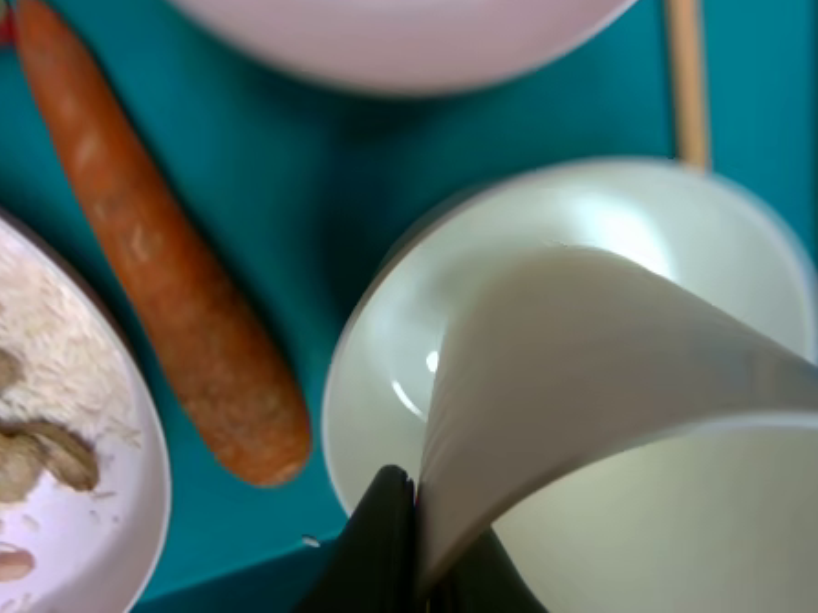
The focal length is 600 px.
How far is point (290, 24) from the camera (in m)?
0.113
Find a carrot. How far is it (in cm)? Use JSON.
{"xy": [233, 385], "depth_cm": 14.6}
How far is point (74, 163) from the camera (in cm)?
13.0
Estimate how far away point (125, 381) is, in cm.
16.4
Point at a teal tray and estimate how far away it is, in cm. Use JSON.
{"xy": [306, 167], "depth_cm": 15.4}
